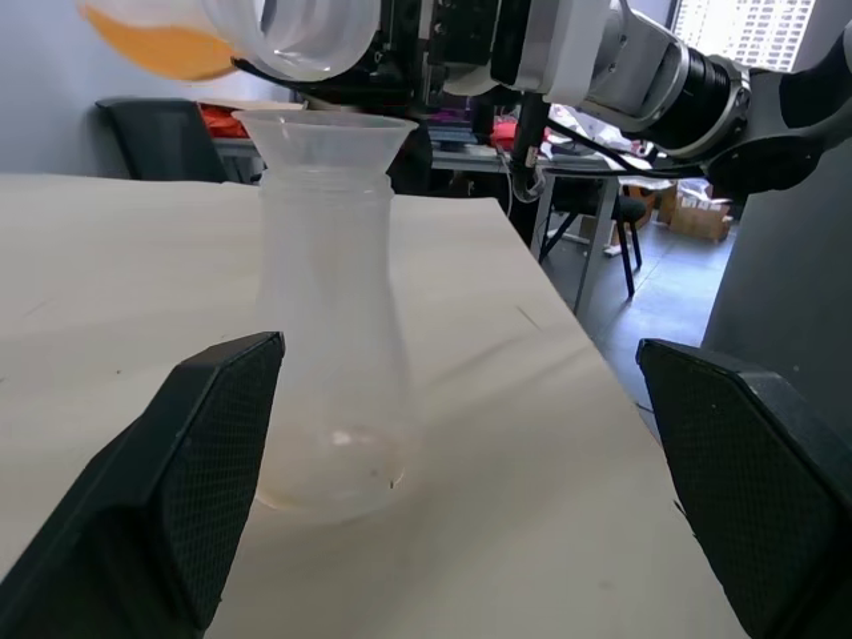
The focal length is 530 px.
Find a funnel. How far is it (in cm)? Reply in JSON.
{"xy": [290, 139], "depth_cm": 13.9}
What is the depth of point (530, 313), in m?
0.419
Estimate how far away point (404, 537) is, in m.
0.204
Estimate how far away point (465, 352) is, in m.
0.351
